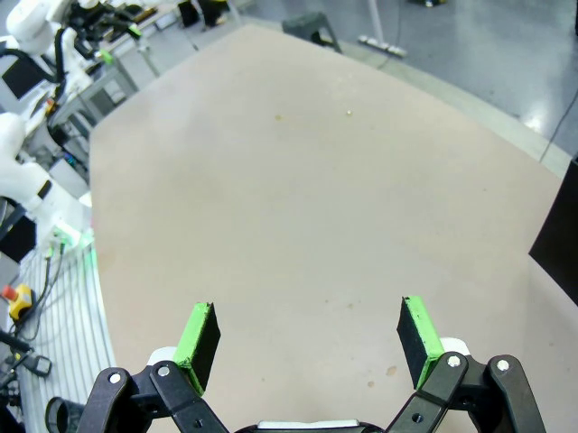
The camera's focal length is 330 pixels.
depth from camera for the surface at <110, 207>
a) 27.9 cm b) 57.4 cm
b

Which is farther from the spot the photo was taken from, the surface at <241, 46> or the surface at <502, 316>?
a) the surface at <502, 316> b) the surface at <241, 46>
b

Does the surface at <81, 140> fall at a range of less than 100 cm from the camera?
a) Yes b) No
b

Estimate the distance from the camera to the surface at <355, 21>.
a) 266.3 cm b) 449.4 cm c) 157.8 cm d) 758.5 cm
a

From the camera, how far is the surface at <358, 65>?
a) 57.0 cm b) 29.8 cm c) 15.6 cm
a

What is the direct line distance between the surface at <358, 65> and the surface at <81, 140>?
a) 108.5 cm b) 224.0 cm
b

